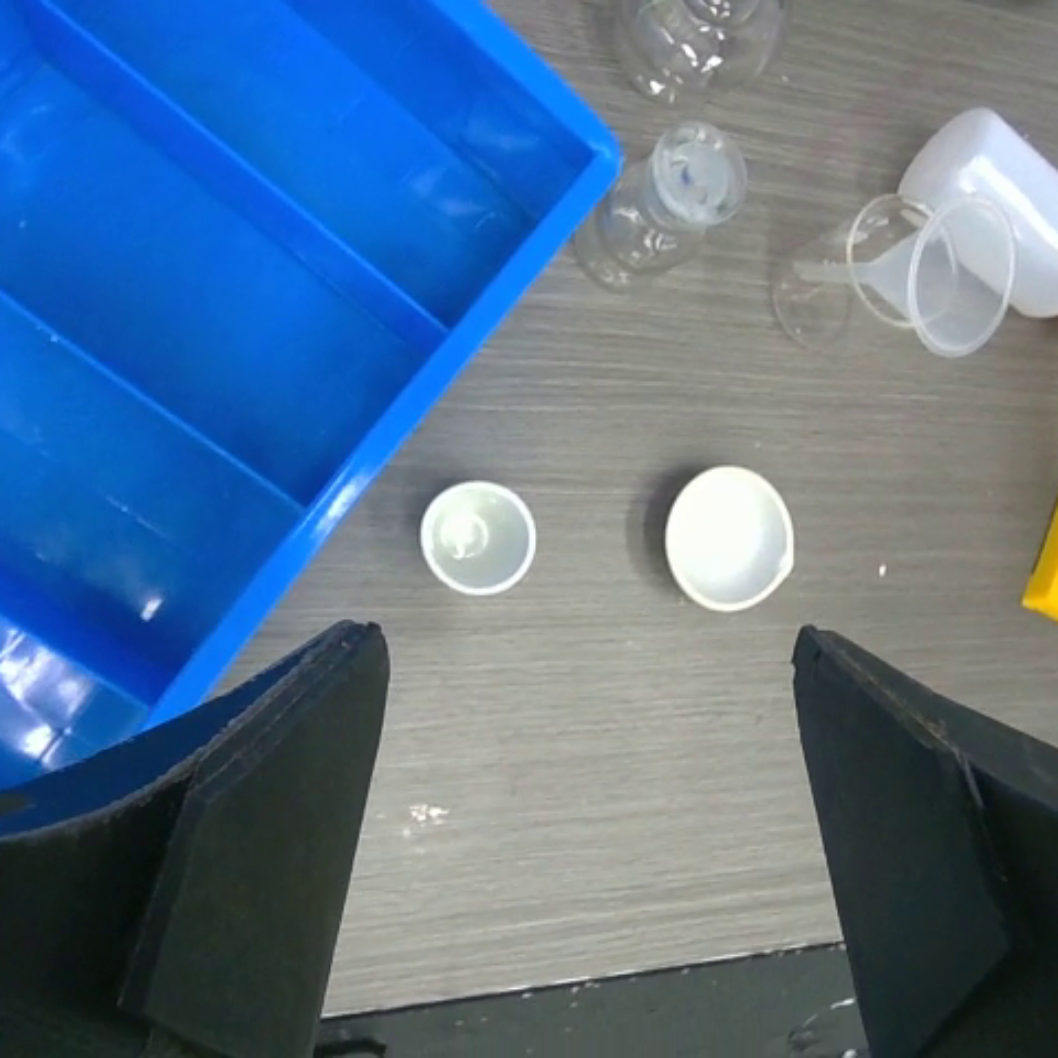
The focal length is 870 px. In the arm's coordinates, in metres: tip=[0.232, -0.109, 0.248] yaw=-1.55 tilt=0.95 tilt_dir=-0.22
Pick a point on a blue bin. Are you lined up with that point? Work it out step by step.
Blue bin: at (217, 236)
Where the gripper would land, going straight down: (415, 595)
Gap right in the picture ≈ -0.081 m
Gap up in the picture ≈ 0.144 m
Picture right, in the arm's axes = (cos(yaw), sin(yaw)) = (cos(-1.55), sin(-1.55)) = (0.021, -1.000)
Picture up, in the arm's axes = (-sin(yaw), cos(yaw)) = (1.000, 0.021)
Move = gap right · picture right + gap up · picture up = -0.081 · (0.021, -1.000) + 0.144 · (1.000, 0.021) = (0.142, 0.084) m
New position = tip + move = (0.232, -0.109) + (0.142, 0.084) = (0.374, -0.025) m
Distance to move = √(0.142² + 0.084²) = 0.165 m
Lined up (within 0.02 m)? 0.165 ≥ 0.02, so no
